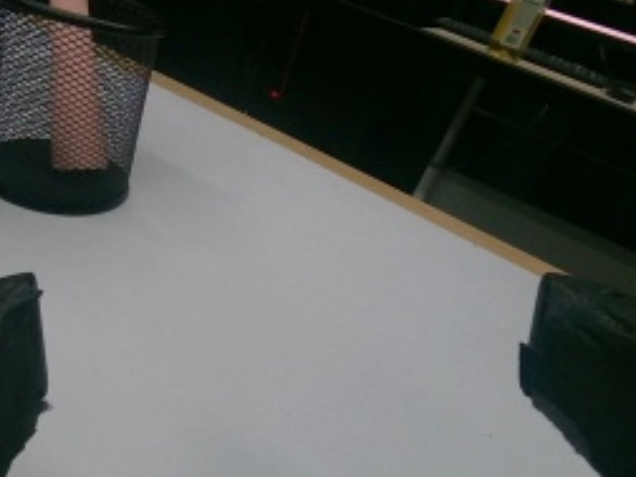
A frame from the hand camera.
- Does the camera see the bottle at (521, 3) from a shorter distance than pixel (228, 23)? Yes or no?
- Yes.
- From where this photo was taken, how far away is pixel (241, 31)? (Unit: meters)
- 1.843 m.
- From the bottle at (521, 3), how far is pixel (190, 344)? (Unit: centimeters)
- 121.5 cm.
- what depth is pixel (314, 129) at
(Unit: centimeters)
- 189.5 cm.
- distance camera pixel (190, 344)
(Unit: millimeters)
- 222 mm.
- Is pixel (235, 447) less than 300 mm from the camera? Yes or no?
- Yes.
